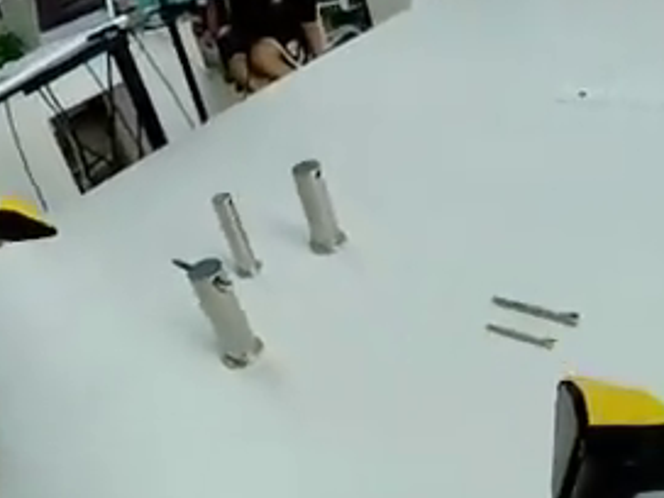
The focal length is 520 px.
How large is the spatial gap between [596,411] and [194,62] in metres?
2.33

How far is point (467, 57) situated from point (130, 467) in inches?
24.53

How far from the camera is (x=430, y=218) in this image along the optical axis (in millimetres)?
367

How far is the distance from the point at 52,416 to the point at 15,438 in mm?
29

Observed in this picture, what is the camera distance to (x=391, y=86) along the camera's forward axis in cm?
62.4

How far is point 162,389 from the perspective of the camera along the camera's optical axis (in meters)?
0.28

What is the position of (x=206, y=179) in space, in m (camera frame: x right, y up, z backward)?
(-0.130, 0.072, -0.523)

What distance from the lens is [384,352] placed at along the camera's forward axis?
0.27 meters

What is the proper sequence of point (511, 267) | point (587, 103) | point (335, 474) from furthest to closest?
1. point (587, 103)
2. point (511, 267)
3. point (335, 474)

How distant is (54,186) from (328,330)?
6.401 feet

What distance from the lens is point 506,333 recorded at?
0.26 metres

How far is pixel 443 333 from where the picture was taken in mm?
274

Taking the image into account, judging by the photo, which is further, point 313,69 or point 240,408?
point 313,69

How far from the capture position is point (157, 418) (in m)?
0.26

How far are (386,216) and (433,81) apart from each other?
11.51 inches

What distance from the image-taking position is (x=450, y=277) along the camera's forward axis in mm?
309

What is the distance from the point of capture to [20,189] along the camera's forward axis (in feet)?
5.92

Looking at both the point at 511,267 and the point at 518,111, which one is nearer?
the point at 511,267

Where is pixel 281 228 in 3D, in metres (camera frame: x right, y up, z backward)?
(-0.039, 0.016, -0.407)

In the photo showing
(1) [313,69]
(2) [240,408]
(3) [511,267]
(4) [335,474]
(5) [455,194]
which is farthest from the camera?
(1) [313,69]

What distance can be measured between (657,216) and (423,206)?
0.572 feet

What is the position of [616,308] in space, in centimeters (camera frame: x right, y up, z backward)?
(15.3, -3.8, -24.7)

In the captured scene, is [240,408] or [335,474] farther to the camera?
[240,408]
